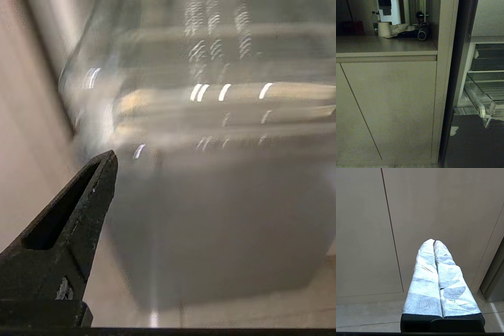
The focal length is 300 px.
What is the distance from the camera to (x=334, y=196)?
61.9cm

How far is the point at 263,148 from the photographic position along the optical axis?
0.514 m

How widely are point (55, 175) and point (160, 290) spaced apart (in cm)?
44.3

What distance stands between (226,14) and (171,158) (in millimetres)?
242

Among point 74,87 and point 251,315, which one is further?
point 251,315

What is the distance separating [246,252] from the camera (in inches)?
29.82

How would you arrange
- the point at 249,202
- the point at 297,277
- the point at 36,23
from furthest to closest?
1. the point at 297,277
2. the point at 249,202
3. the point at 36,23

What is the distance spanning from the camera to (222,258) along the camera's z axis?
0.766 metres

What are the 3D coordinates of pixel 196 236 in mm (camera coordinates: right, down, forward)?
(66, 154, 688)

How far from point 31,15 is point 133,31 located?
0.444 feet

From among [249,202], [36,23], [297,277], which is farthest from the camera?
[297,277]

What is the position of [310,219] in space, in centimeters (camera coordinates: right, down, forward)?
(33.3, 12.0, 67.6)

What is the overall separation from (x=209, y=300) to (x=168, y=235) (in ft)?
1.331

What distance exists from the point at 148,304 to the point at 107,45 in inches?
29.89

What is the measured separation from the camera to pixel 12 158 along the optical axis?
0.611m

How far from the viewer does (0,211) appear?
71.6 cm

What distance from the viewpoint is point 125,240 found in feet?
2.245

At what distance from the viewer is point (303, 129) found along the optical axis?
488 mm

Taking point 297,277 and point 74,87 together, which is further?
point 297,277

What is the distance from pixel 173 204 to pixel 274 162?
0.211 metres

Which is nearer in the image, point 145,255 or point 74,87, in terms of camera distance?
point 74,87

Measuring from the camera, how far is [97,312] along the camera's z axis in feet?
3.387

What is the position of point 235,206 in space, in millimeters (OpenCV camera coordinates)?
(142, 79, 621)
